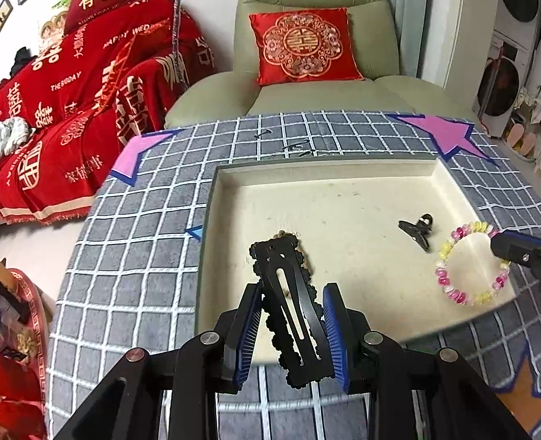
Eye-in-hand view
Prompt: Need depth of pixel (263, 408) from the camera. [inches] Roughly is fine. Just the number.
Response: 6

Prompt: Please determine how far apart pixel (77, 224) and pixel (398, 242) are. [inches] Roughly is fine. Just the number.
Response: 57

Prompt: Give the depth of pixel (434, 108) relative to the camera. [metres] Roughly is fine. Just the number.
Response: 0.60

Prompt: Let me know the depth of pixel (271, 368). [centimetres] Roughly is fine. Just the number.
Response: 17

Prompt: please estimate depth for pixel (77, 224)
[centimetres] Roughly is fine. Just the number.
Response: 107

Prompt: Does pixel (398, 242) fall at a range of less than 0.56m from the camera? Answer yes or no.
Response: Yes

